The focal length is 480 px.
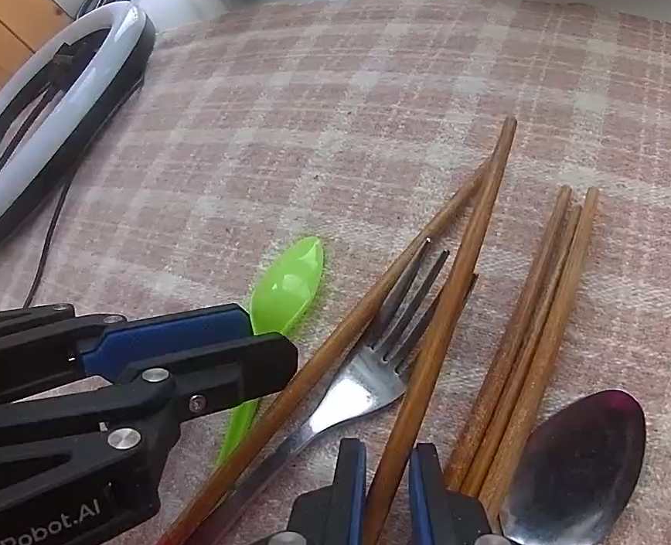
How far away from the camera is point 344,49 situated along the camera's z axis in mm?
221

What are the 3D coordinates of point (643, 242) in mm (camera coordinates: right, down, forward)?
(97, -12, 129)

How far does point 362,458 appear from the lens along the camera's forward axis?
107 millimetres

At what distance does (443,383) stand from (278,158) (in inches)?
4.70

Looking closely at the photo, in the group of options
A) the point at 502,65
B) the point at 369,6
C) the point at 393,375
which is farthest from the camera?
the point at 369,6

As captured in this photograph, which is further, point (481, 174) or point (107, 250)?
point (107, 250)

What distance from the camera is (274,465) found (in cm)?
14.3

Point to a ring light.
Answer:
(44, 123)

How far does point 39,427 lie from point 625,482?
0.451 ft

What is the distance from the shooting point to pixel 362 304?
0.499 ft

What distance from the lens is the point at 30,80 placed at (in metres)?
0.383

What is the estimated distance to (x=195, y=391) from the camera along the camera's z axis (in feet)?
0.375

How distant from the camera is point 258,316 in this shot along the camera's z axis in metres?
0.161

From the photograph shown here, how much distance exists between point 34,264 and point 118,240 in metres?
0.084

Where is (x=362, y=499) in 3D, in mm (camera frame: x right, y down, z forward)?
(5, 47, 90)

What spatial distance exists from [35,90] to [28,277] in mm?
266

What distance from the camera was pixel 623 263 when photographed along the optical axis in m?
0.129

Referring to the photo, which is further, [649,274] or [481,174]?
[481,174]
